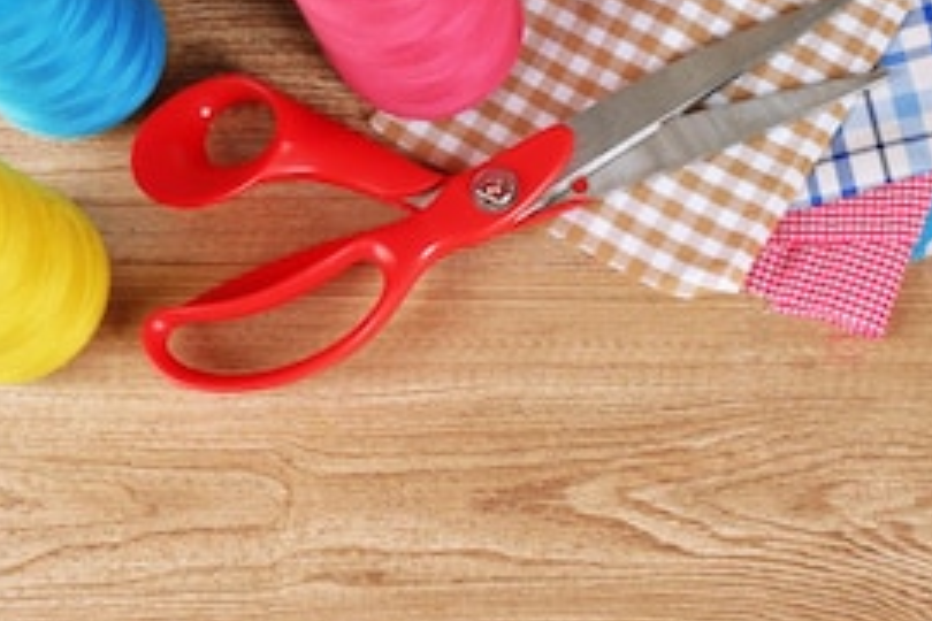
how long is the thing, the scissors
Answer:
About 230 mm, I think.
How far is the scissors from where the picture was taken?
Answer:
Close to 875 mm.
